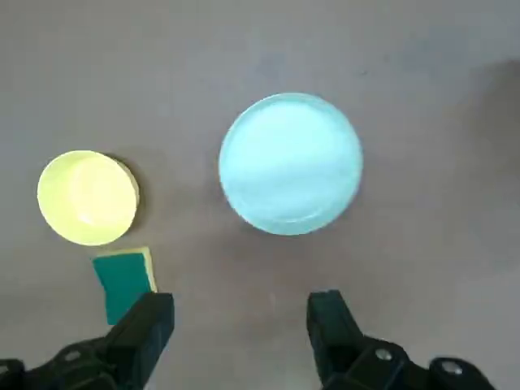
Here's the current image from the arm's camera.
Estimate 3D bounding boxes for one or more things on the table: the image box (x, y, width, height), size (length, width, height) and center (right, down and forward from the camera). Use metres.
- yellow cup: [37, 150, 102, 96]; [0.116, 0.113, 0.036]; [-0.220, 0.002, 0.408] m
- light blue plate: [219, 93, 143, 142]; [0.181, 0.180, 0.016]; [0.041, -0.038, 0.418] m

